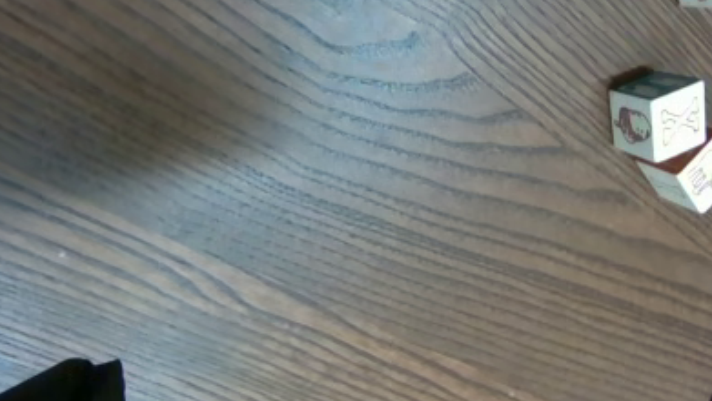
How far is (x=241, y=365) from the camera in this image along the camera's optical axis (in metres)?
0.270

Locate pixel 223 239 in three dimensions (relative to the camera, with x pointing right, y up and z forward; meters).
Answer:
(-0.054, -0.016, 0.247)

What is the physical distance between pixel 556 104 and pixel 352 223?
0.366 ft

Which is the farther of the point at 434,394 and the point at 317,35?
the point at 434,394

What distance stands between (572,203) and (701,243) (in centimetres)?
10.3

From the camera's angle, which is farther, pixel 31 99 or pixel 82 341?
pixel 82 341

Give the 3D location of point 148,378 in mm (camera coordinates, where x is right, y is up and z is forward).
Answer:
(-88, -75, 258)

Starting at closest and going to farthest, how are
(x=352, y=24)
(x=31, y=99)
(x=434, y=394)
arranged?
(x=31, y=99)
(x=352, y=24)
(x=434, y=394)

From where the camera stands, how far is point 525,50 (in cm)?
26.0

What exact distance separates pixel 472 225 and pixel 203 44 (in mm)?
145

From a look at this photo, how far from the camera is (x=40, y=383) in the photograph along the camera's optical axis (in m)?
0.089

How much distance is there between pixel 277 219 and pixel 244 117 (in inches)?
1.79

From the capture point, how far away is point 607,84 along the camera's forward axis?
0.915 ft

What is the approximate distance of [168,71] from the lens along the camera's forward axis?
220mm

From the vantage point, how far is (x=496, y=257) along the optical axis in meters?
0.292

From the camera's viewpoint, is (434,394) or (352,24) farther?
(434,394)

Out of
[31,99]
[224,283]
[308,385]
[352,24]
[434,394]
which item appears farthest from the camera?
[434,394]

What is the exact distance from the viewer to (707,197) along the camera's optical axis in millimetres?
281

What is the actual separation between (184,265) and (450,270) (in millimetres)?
122

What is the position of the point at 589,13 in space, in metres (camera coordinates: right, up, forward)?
(0.107, 0.086, 0.263)

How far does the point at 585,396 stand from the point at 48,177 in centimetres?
30.4

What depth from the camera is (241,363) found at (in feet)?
0.883

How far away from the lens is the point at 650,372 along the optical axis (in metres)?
0.357
